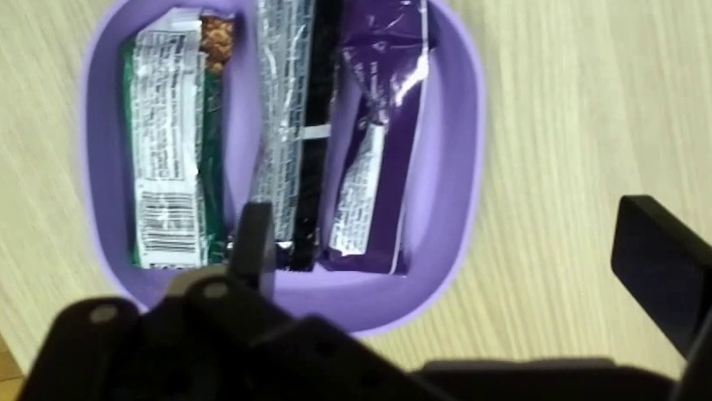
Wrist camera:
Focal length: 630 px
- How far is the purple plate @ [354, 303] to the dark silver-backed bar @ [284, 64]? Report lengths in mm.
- Approx. 139 millimeters
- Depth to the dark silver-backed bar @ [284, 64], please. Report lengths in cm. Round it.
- Approx. 26 centimeters
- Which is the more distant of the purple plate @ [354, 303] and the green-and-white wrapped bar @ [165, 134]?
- The purple plate
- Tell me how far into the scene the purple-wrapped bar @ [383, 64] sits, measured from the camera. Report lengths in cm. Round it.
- Approx. 27 centimeters
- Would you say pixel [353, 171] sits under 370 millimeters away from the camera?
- Yes
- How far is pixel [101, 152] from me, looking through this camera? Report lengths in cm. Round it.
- Approx. 29 centimeters
